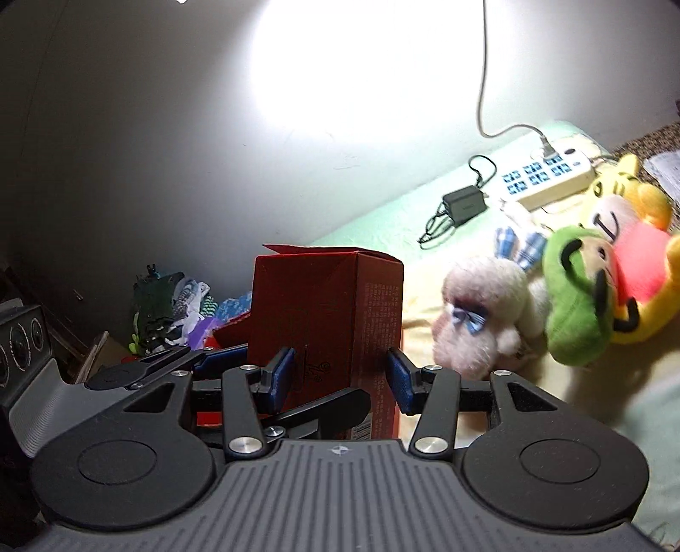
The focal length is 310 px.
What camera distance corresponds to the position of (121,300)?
131.7 cm

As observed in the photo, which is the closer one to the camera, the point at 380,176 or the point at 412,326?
the point at 412,326

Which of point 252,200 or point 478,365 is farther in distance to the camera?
point 252,200

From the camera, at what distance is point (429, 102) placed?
0.58 meters

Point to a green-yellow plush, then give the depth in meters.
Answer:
[595,289], 0.162 meters

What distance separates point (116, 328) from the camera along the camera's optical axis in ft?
5.05

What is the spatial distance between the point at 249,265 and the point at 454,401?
38.28 inches

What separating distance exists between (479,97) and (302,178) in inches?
18.18

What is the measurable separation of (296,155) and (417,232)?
0.35 meters

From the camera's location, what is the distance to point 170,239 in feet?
3.21

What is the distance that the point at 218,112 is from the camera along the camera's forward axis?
665mm

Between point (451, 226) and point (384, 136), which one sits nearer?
point (451, 226)

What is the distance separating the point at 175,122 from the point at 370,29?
547 mm

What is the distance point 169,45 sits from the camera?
549 millimetres

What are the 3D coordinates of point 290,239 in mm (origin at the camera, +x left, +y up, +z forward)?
(141, 102, 893)

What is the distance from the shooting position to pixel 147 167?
80.1cm

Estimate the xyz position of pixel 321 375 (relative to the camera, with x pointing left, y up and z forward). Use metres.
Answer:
(0.008, -0.043, 0.131)

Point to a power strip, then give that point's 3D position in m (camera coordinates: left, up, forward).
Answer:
(548,178), at (-0.316, 0.147, 0.389)

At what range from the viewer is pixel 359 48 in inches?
20.72

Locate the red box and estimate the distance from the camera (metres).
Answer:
[327, 314], 0.134 metres

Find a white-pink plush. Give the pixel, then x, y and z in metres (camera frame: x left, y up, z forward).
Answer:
(480,314), at (-0.124, -0.035, 0.261)
